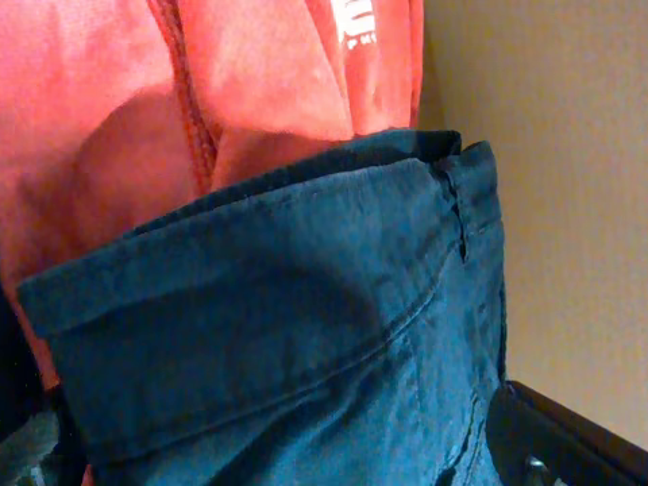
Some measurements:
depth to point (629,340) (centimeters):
30.6
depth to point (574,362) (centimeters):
33.1
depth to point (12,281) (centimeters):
8.2
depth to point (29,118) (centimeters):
7.9
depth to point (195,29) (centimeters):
9.6
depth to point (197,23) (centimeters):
9.6
